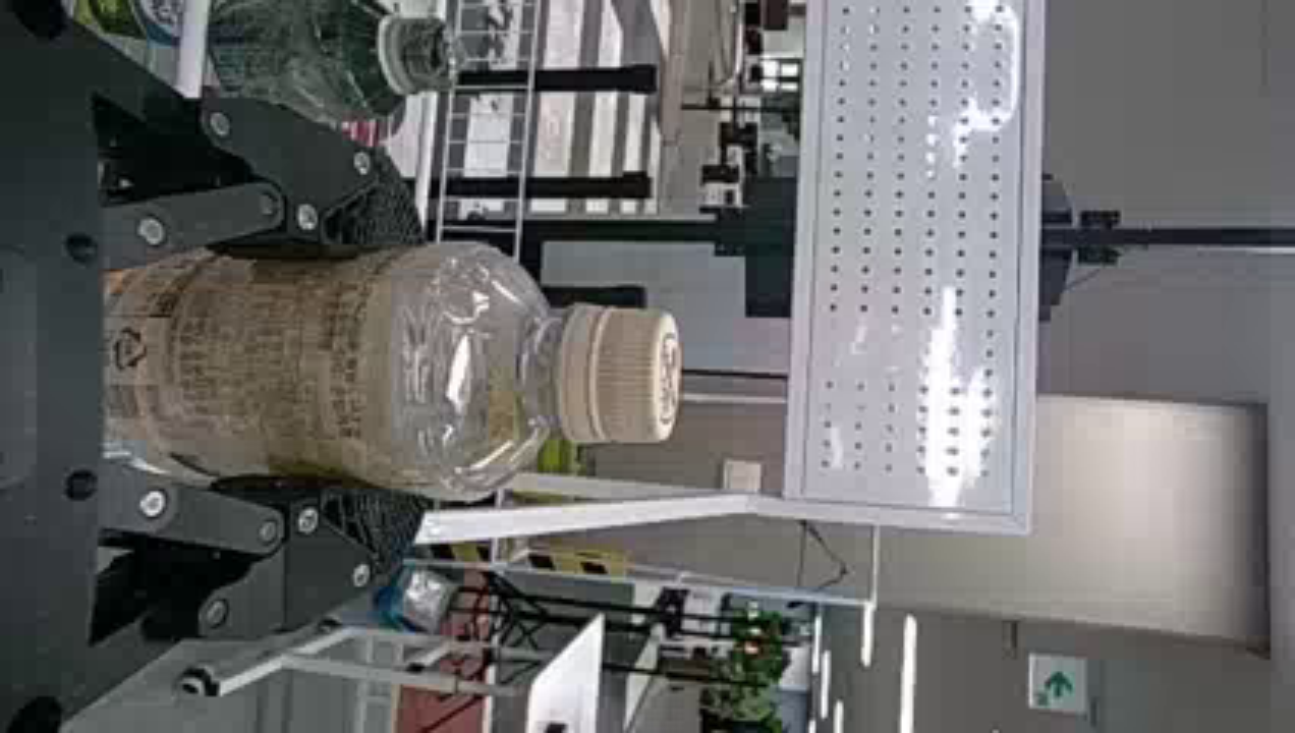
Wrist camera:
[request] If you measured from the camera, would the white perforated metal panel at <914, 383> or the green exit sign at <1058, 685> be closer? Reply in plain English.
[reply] Measured from the camera, the closer of the white perforated metal panel at <914, 383> and the green exit sign at <1058, 685> is the white perforated metal panel.
